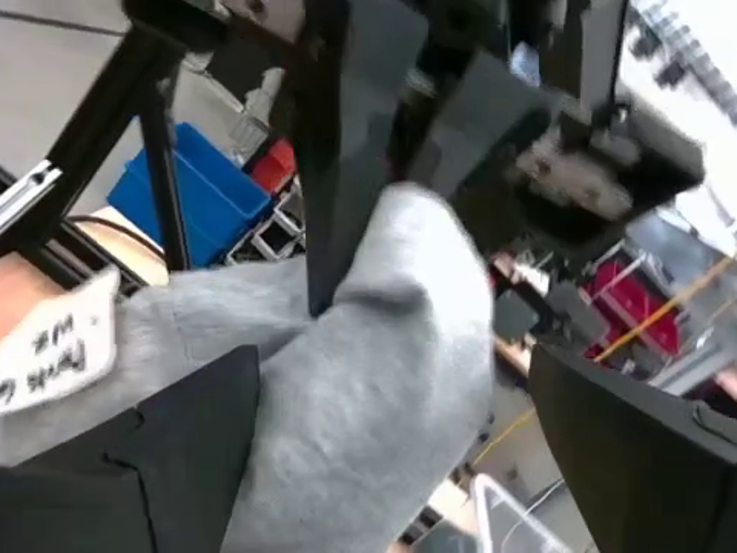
the grey cloth at 373,337 range from camera: 0.3 ft
straight-line distance the grey cloth at 373,337 to the spot at pixel 599,324: 11.0 ft
the spot at pixel 599,324 camera range: 10.2 ft
lens-to-spot at pixel 254,129 distance: 8.2 ft
distance from the spot at pixel 469,327 to the spot at pixel 169,109: 1.4 ft
the spot at pixel 46,117 range from camera: 7.0 ft
